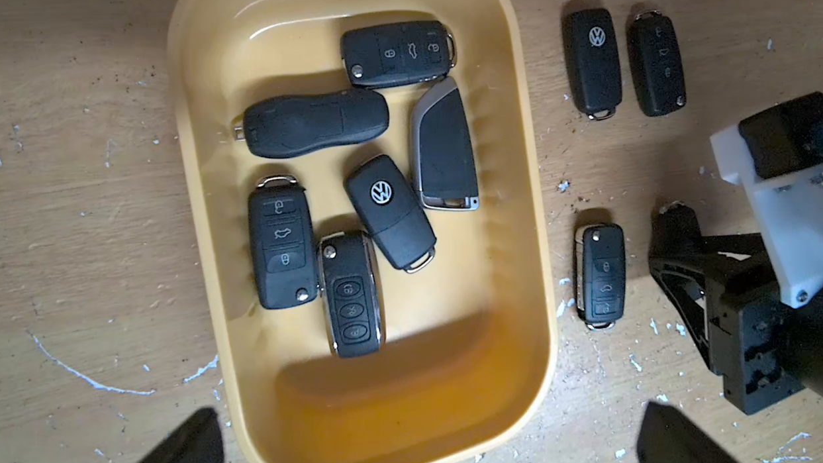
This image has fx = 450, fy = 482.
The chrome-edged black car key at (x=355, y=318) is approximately 0.030m in width.
